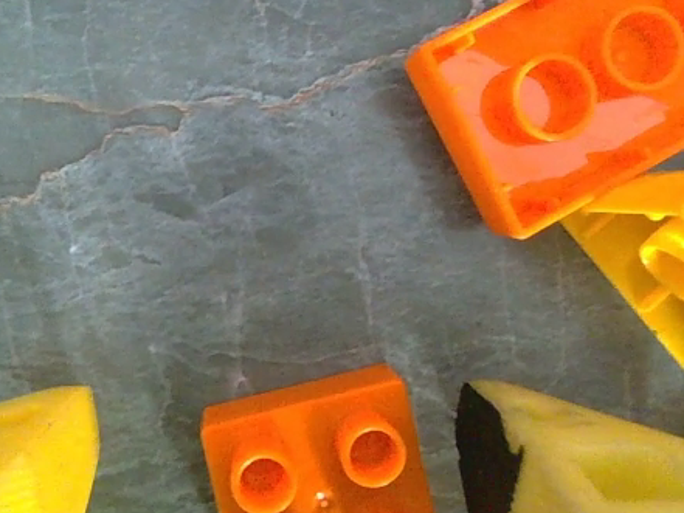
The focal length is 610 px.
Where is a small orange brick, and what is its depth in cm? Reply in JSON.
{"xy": [326, 468], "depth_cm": 9.1}
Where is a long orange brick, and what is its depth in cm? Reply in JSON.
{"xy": [597, 81], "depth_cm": 9.2}
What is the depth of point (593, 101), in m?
0.09
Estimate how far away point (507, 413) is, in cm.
7.8
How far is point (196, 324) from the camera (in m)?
0.10
